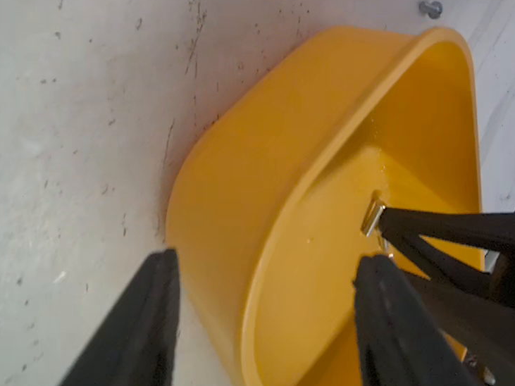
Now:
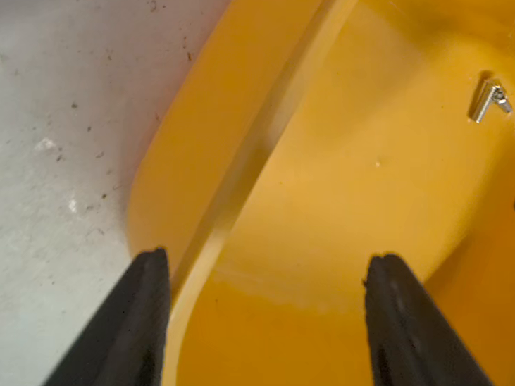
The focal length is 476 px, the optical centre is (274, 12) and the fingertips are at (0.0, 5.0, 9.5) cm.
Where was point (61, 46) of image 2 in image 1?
[21, 228]
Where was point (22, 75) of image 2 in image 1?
out of view
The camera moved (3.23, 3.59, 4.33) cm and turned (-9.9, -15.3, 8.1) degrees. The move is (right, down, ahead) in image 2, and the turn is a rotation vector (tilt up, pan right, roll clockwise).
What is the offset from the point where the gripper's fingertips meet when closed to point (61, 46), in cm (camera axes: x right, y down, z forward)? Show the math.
In image 1: (21, 228)
Lens distortion: small
With the camera's turn undone = (21, 228) rotated by (9.9, 15.3, -8.1) degrees = (198, 141)
Disparity in x = 198 − 61 = 137 px
Pixels from centre = 198 − 274 = -76 px
Depth = (focal length × move right − pixels from centre × move ahead) / disparity = (476 × 3.23 − (-76) × 4.33) / 137 = (1537.48 − (-329.08)) / 137 = 1866.56 / 137 = 13.6 cm
Right of the camera = (x − centre x) × depth / focal length = (61 − 274) × 13.6 / 476 = -6.1 cm
Down from the camera = (y − centre y) × depth / focal length = (46 − 12) × 13.6 / 476 = 1.0 cm
From the fingertips = (right, down, depth) − fingertips = (-6.1, 1.0, 13.6) − (0.0, 5.0, 9.5) = (-6.1, -4.0, 4.1) cm
Would the fingertips close on that exact spot? no
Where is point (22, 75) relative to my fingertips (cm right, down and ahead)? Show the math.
In image 1: out of view, so can't triangulate
Estimated depth ≈ 13.4 cm
Right of the camera = (x − centre x) × depth / focal length = (22 − 274) × 13.4 / 476 = -7.1 cm
Down from the camera = (y − centre y) × depth / focal length = (75 − 12) × 13.4 / 476 = 1.8 cm
From the fingertips = (right, down, depth) − fingertips = (-7.1, 1.8, 13.4) − (0.0, 5.0, 9.5) = (-7.1, -3.2, 3.9) cm
Would the fingertips close on that exact spot? no
